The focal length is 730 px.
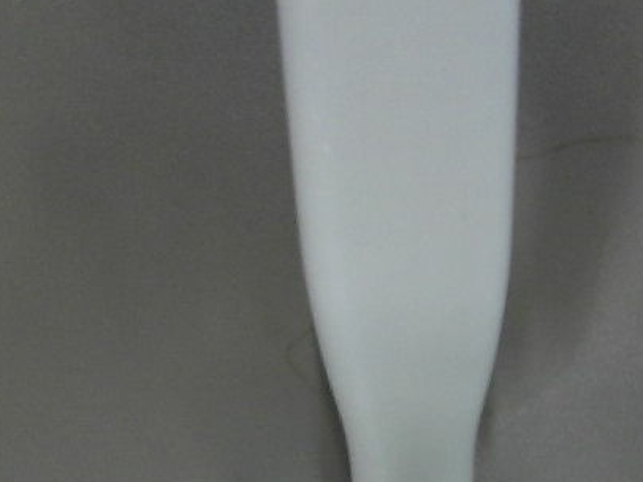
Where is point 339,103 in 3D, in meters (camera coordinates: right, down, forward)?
(0.004, -0.028, 0.154)

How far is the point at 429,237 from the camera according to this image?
157mm

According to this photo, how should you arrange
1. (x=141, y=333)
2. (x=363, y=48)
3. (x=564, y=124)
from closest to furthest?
(x=363, y=48) → (x=564, y=124) → (x=141, y=333)

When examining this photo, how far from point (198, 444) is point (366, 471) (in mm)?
52

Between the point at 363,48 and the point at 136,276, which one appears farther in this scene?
the point at 136,276

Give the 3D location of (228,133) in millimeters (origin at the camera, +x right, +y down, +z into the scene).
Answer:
(-22, -26, 180)

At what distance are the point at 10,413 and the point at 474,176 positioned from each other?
141 millimetres

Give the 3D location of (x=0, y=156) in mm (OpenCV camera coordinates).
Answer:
(-78, -20, 185)

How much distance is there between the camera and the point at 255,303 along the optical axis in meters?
0.191

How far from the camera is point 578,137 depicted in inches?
6.86

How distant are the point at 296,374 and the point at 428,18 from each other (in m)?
0.098

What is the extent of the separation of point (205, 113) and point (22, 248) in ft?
0.193

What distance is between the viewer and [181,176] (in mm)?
183

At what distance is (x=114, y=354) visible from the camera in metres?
0.197

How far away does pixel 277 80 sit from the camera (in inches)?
6.91

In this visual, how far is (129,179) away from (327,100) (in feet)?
0.191

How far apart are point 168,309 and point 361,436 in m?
0.060

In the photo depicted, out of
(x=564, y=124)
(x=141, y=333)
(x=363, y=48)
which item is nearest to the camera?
(x=363, y=48)

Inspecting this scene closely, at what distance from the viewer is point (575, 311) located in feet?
0.610

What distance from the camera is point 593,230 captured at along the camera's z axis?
0.180 m

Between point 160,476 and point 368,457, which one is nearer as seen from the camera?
point 368,457

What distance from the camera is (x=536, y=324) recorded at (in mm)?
187

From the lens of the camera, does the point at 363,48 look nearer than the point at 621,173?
Yes
